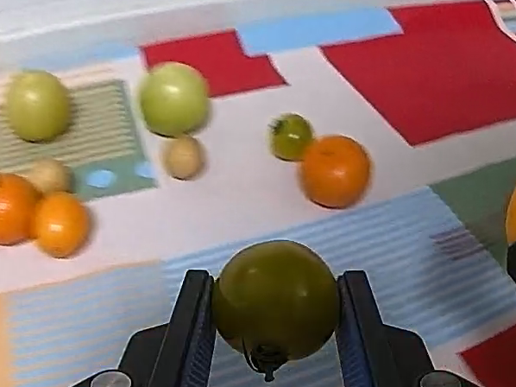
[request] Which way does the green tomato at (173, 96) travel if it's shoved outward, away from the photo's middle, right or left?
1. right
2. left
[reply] 2.
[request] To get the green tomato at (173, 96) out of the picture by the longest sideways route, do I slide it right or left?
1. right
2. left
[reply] 1.
